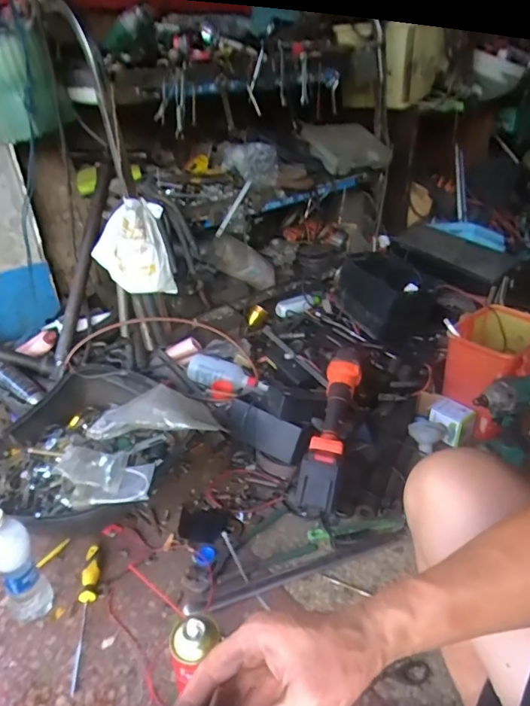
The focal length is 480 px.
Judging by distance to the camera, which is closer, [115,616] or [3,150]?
[115,616]

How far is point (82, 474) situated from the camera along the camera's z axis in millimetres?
834

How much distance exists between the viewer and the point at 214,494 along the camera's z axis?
99.7cm

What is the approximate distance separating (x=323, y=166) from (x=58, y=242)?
2.810ft

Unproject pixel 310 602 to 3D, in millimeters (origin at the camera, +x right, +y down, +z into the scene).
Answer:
(76, 415, 798)

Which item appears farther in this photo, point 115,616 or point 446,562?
point 115,616

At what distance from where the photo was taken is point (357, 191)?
5.546ft

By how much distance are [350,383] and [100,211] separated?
0.795m

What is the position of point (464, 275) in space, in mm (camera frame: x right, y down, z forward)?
(498, -194, 1193)

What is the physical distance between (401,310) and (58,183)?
106.1 cm

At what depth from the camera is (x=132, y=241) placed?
3.641 feet

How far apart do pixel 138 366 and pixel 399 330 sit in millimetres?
688

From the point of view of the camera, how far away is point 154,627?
0.772 metres

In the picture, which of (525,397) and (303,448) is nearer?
(525,397)

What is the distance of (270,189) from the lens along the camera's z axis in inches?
52.74

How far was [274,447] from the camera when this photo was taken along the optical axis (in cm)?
104.0

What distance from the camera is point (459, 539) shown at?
1.467 ft

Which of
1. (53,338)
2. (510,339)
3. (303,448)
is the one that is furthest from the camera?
(53,338)

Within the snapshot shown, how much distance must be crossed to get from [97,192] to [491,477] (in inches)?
48.32

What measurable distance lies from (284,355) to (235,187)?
20.24 inches

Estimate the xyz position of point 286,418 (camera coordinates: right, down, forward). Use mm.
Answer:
(46, 139, 1021)

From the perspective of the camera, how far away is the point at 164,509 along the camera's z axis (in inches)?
38.42

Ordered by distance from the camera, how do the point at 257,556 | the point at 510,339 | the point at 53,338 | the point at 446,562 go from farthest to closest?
the point at 53,338 → the point at 510,339 → the point at 257,556 → the point at 446,562
